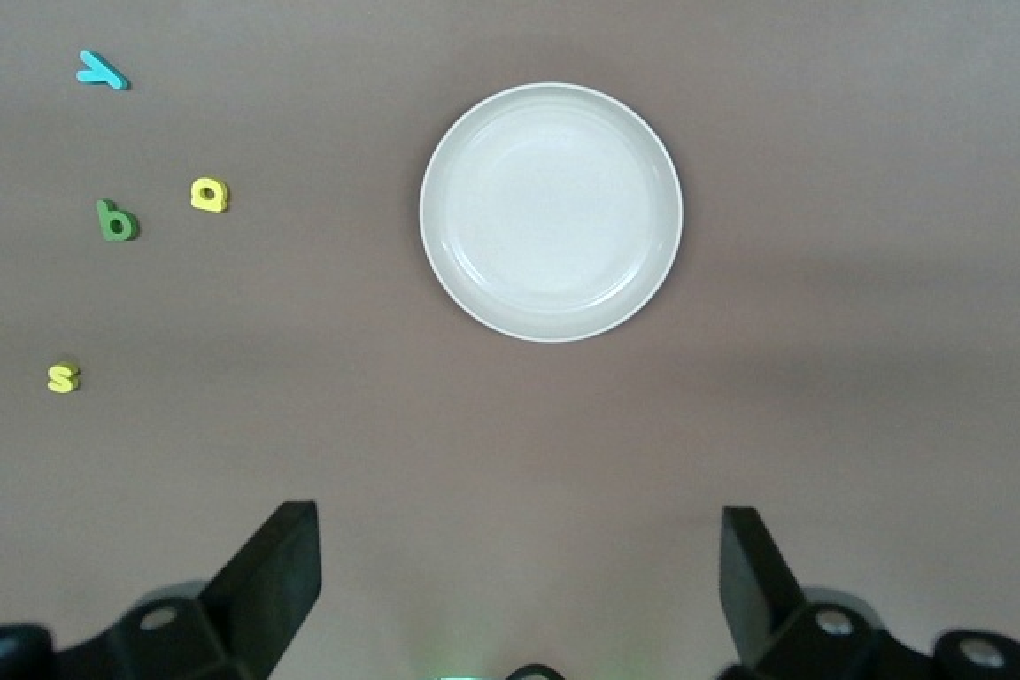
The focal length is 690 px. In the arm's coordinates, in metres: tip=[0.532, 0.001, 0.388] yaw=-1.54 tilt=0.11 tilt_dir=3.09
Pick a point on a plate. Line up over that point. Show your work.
Plate: pixel (553, 188)
Spot straight below the gripper: (557, 236)
Offset right in the image ≈ -0.003 m
Offset up in the image ≈ 0.037 m
Image right, in the arm's axes = (cos(yaw), sin(yaw)) = (cos(-1.54), sin(-1.54)) = (0.031, -1.000)
Image up, in the arm's axes = (-sin(yaw), cos(yaw)) = (1.000, 0.031)
Move = offset right × image right + offset up × image up = -0.003 × (0.031, -1.000) + 0.037 × (1.000, 0.031) = (0.037, 0.004) m
Target = tip + move = (0.532, 0.001) + (0.037, 0.004) = (0.569, 0.005) m
Length of the move = √(0.037² + 0.004²) = 0.037 m
Lined up already (within 0.02 m)? 0.037 ≥ 0.02, so no
